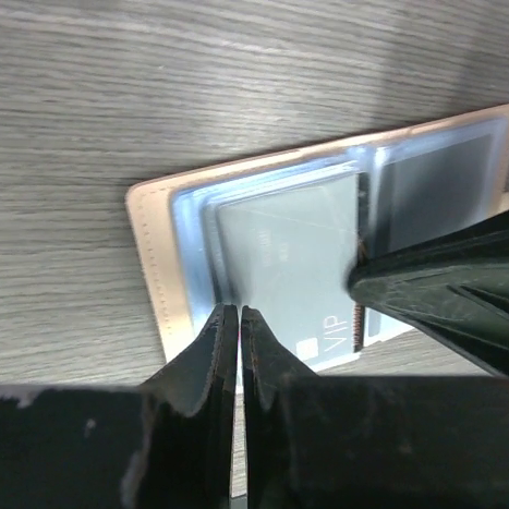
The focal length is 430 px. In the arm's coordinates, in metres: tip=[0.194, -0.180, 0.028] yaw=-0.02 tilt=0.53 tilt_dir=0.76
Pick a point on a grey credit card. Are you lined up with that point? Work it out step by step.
Grey credit card: pixel (286, 255)
Going straight down, the gripper lands at: (227, 300)
Offset right in the picture ~ 0.023 m
Offset up in the picture ~ 0.015 m
Picture right, in the arm's axes = (cos(yaw), sin(yaw)) = (cos(-0.02), sin(-0.02)) = (1.000, -0.020)
Picture up, in the arm's axes = (-sin(yaw), cos(yaw)) = (0.020, 1.000)
Move = offset right * picture right + offset up * picture up = 0.023 * (1.000, -0.020) + 0.015 * (0.020, 1.000) = (0.023, 0.015) m
Target = tip + move = (0.194, -0.180) + (0.023, 0.015) = (0.217, -0.165) m
Distance to move = sqrt(0.023**2 + 0.015**2) = 0.027 m
Lined up (within 0.02 m)? 0.027 >= 0.02, so no
